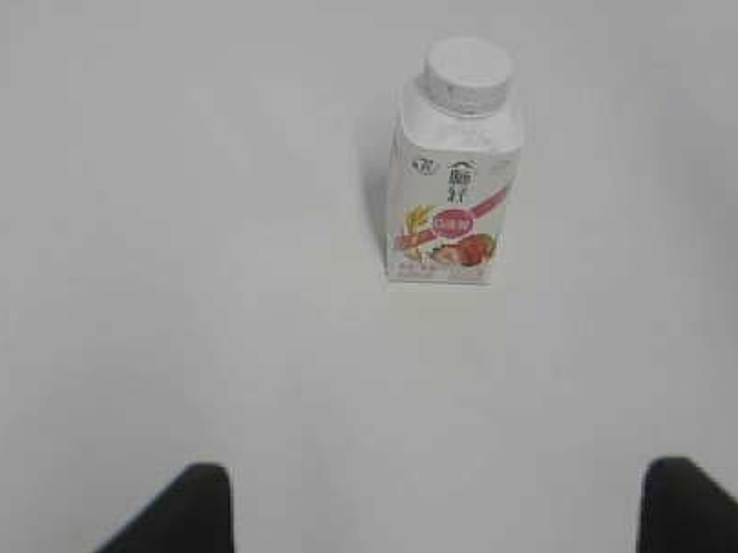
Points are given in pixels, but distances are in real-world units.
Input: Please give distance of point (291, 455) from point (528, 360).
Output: Looks like 124 millimetres.
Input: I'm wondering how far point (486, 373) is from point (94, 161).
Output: My estimate is 253 millimetres.
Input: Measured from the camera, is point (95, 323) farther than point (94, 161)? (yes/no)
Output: no
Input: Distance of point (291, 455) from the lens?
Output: Roughly 397 millimetres from the viewpoint.
